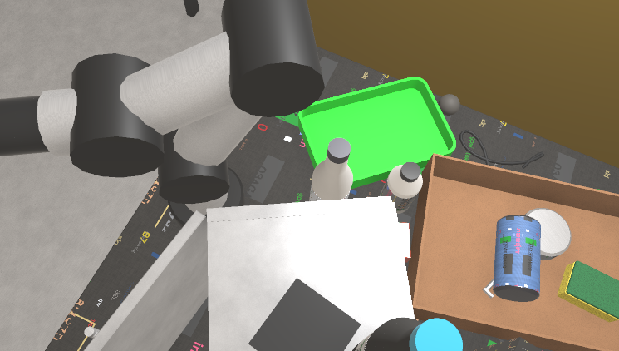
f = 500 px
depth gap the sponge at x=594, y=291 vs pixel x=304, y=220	20.2 cm
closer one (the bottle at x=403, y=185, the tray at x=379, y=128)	The bottle
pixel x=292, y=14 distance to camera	49.3 cm
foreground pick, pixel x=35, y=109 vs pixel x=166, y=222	Pixel x=35, y=109
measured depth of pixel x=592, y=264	84.1 cm
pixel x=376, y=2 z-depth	118.4 cm
